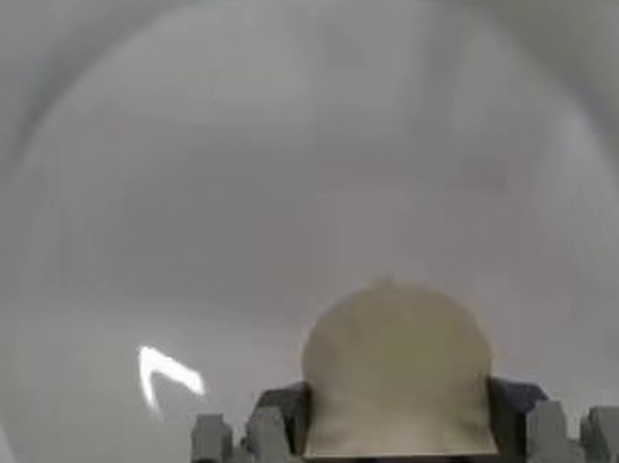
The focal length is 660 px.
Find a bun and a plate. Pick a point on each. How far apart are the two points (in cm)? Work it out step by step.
Bun: at (398, 368), depth ≈ 22.9 cm
Plate: at (140, 238), depth ≈ 31.8 cm
Difference across the image ≈ 13.1 cm
Depth difference = 31.8 - 22.9 = 8.9 cm
Straight-line distance = √(difference across the image² + depth difference²) = √(13.1² + 8.9²) = 15.8 cm
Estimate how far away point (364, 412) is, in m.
0.222
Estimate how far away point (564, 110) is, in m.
0.339
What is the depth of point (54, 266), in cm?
30.8
